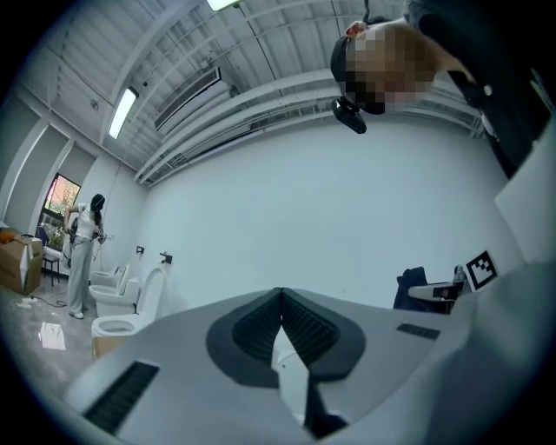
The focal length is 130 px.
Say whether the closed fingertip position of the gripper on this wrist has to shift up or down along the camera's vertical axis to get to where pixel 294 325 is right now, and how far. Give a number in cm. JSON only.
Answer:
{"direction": "down", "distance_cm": 2.7}

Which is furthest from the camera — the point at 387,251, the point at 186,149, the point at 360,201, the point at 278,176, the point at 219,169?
the point at 186,149

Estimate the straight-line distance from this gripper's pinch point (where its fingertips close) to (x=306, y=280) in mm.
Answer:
683

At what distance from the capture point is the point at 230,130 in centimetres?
135.6

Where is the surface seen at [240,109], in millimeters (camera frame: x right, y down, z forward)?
(-400, -1209, 1109)

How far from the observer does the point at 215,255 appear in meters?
1.02

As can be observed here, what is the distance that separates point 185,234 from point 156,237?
2.822ft

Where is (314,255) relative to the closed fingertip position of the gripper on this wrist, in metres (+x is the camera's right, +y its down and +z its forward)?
(0.213, 0.139, 0.637)

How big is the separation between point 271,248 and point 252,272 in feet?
0.70

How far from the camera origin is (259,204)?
1026mm

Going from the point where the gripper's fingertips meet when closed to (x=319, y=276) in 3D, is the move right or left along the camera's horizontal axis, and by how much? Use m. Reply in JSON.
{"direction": "right", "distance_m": 0.229}

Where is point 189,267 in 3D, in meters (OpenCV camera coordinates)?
(-0.849, 0.431, 1.086)

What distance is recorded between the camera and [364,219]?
0.71 meters

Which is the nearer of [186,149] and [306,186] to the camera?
[306,186]

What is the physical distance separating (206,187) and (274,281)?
131.1 centimetres

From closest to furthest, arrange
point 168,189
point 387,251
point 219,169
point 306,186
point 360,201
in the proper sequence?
point 387,251
point 360,201
point 306,186
point 219,169
point 168,189

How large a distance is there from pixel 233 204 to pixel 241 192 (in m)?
0.14

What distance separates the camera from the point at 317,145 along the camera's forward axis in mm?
1027

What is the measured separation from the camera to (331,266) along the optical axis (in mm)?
690

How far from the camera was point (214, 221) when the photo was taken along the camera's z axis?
1.16 metres

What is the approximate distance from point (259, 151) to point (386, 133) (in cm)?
124.4

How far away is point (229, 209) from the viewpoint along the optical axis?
113.3cm

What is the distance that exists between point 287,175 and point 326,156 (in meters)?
0.36

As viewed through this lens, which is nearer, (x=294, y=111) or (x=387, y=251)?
(x=387, y=251)

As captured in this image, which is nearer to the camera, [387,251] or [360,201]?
[387,251]

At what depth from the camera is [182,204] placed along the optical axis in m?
1.51

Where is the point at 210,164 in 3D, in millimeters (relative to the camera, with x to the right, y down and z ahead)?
(-906, -787, 1566)
